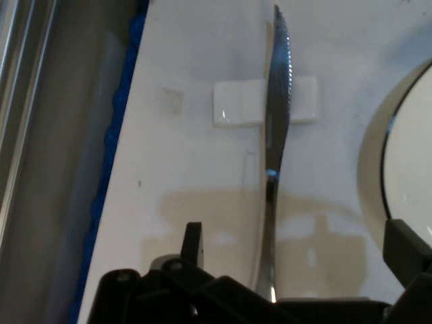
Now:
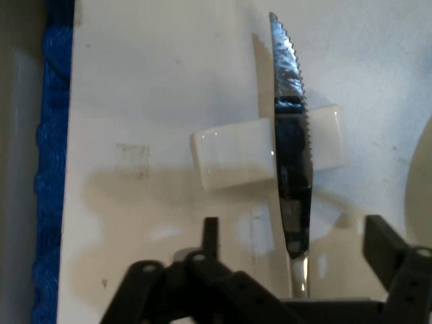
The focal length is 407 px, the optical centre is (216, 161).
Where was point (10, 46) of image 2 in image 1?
[106, 27]
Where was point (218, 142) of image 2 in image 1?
[228, 90]
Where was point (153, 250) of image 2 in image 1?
[175, 164]
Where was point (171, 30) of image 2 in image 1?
[211, 13]
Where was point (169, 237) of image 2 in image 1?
[187, 157]
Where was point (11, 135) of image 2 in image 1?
[95, 95]
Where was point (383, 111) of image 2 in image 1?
[352, 86]
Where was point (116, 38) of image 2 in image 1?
[174, 16]
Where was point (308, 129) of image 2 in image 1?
[290, 88]
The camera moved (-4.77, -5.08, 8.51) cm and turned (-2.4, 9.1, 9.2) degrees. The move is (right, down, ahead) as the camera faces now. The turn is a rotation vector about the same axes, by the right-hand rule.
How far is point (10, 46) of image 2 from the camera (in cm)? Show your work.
Same point in image 1: (106, 27)
Lens distortion: small
With the camera's turn undone = (106, 27) rotated by (2.4, -9.1, -9.2) degrees = (7, 25)
Shift in y = 25 - 46 = -21 px
Pixels from centre = 25 - 161 = -136 px
Depth = (focal length × move down - pixels from centre × move ahead) / shift = (407 × (-5.08) - (-136) × 8.51) / (-21) = (-2067.56 - (-1157.36)) / (-21) = -910.2 / (-21) = 43.3 cm
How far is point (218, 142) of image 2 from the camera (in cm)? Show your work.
Same point in image 1: (228, 90)
Lens distortion: small
With the camera's turn undone = (228, 90) rotated by (2.4, -9.1, -9.2) degrees = (150, 76)
Shift in x = 150 - 218 = -68 px
Pixels from centre = 150 - 216 = -66 px
Depth = (focal length × move right - pixels from centre × move ahead) / shift = (407 × (-4.77) - (-66) × 8.51) / (-68) = (-1941.39 - (-561.66)) / (-68) = -1379.73 / (-68) = 20.3 cm
